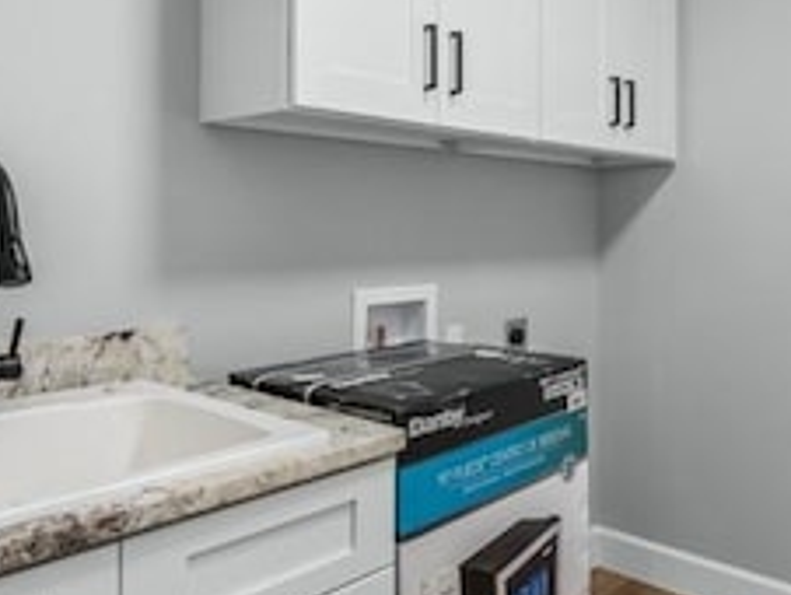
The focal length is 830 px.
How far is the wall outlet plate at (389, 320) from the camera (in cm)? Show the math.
Endpoints: (351, 316), (438, 316)
Real span ≈ 22.9 cm
Span in the image = 438 - 351 = 87 px
Depth = focal length * real span / span in the image = 830 * 22.9 / 87 = 218.5 cm
